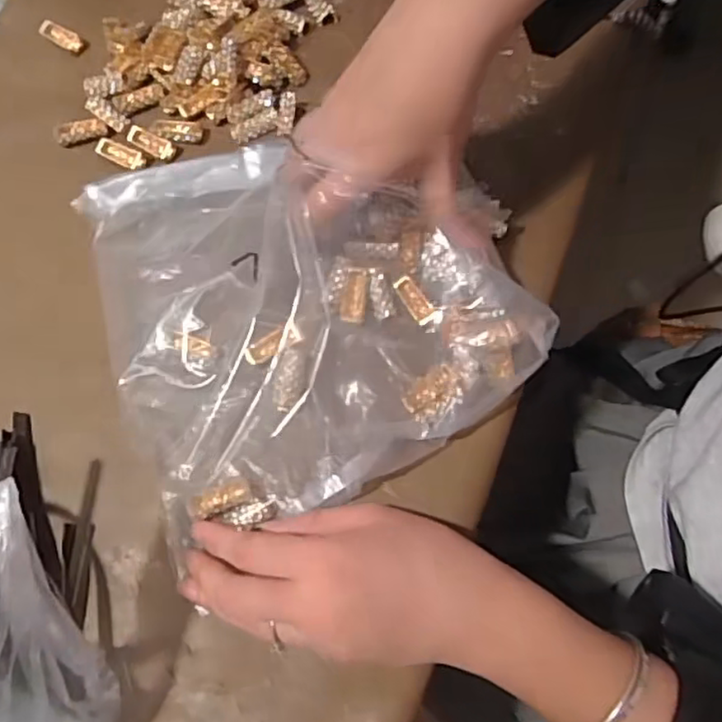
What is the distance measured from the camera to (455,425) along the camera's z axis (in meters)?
0.37

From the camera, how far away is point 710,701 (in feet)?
1.06

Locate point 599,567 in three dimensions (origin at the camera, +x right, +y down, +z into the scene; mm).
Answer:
(174, 150, 474)

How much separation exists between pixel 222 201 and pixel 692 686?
0.39 metres

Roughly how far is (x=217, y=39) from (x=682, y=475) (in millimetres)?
441

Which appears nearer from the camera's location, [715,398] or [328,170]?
[328,170]

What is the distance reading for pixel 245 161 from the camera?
44.3 cm

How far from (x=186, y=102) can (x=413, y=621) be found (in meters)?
0.38

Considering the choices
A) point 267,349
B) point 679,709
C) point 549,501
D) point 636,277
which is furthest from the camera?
point 636,277

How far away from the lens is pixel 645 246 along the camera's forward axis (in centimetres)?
123.4

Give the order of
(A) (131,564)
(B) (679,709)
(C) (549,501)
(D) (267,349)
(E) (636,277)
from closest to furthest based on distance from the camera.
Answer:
(B) (679,709), (A) (131,564), (D) (267,349), (C) (549,501), (E) (636,277)

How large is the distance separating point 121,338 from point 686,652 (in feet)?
1.16

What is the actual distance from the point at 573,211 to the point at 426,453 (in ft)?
0.61

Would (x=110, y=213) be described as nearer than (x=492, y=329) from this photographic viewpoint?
No

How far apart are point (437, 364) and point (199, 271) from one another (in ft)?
0.50

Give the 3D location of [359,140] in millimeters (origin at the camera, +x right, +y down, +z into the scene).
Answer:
(-1, -114, 338)

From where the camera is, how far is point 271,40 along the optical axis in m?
0.48

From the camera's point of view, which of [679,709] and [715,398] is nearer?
[679,709]

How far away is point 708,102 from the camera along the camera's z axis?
3.669 feet

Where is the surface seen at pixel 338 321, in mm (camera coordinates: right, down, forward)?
(-14, -24, 405)

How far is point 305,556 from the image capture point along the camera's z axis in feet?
1.02

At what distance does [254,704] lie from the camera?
0.33 meters

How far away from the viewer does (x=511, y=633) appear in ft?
1.01
